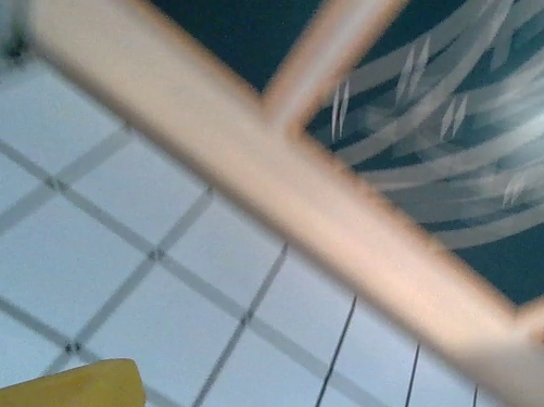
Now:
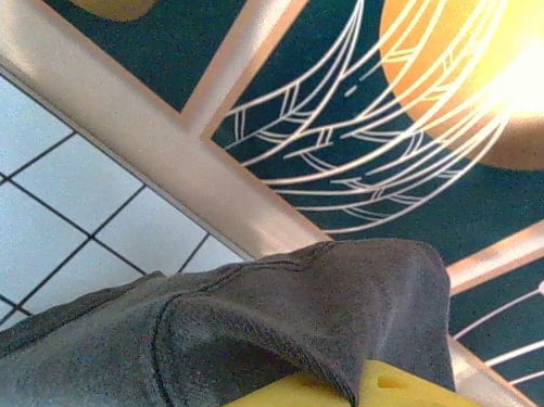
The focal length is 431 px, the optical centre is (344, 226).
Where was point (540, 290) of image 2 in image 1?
out of view
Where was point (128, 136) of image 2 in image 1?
[195, 132]
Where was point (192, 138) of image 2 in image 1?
[275, 130]
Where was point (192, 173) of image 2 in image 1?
[271, 174]
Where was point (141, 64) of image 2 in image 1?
[219, 38]
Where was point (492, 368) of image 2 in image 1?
out of view
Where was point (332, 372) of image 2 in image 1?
on the gripper
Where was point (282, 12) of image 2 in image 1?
out of view
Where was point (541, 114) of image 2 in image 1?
out of view
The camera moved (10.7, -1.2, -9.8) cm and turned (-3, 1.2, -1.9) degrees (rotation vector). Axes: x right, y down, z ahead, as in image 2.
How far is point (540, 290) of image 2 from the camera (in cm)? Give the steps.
Same point in image 1: out of view, so can't triangulate
Estimated depth ≈ 50.3 cm
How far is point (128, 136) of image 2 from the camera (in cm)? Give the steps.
Same point in image 1: (195, 132)
Lens distortion: small
Corrected for the turn = (195, 132) rotated by (3, -1.2, 1.9) degrees = (186, 102)
Parallax in x = 186 − 128 = 58 px
Pixels from centre = 186 − 344 = -158 px
Depth = (focal length × move right − pixels from centre × move ahead) / parallax = (431 × 10.7 − (-158) × (-9.8)) / 58 = (4611.7 − 1548.4) / 58 = 3063.3 / 58 = 52.8 cm
